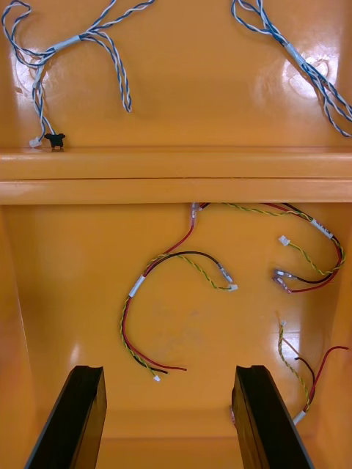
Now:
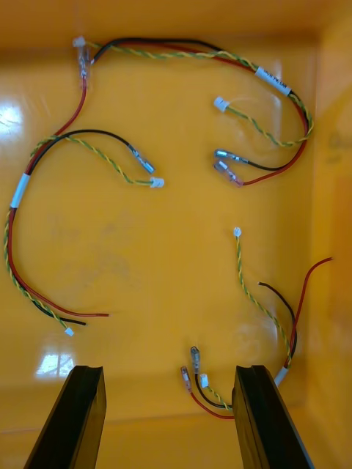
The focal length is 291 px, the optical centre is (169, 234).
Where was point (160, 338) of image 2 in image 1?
[218, 386]
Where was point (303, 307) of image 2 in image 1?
[321, 372]
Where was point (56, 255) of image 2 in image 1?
[154, 328]
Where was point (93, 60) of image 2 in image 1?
[201, 208]
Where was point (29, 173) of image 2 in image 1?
[145, 275]
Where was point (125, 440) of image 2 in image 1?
[186, 453]
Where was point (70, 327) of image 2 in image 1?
[158, 375]
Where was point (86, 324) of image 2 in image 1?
[168, 373]
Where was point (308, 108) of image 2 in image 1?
[343, 247]
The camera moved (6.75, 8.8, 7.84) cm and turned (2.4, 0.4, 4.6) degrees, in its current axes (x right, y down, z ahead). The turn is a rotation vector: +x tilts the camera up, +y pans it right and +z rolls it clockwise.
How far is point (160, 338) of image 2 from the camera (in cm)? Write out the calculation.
Match in image 1: (218, 386)
Lens distortion: small
Corrected for the turn = (218, 386) rotated by (-2.4, -0.4, -4.6) degrees = (230, 397)
Disparity in x = 230 - 160 = 70 px
Pixels from centre = 230 - 169 = 61 px
Depth = (focal length × move right - pixels from centre × move ahead) / disparity = (291 × 6.75 - 61 × 7.84) / 70 = (1964.25 - 478.24) / 70 = 1486.01 / 70 = 21.2 cm
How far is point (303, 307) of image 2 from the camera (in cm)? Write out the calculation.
Match in image 1: (321, 372)
Lens distortion: small
Corrected for the turn = (321, 372) rotated by (-2.4, -0.4, -4.6) degrees = (333, 374)
Disparity in y = 374 - 307 = 67 px
Pixels from centre = 374 - 234 = 140 px
Depth = (focal length × move down - pixels from centre × move ahead) / disparity = (291 × 8.8 - 140 × 7.84) / 67 = (2560.8 - 1097.6) / 67 = 1463.2 / 67 = 21.8 cm
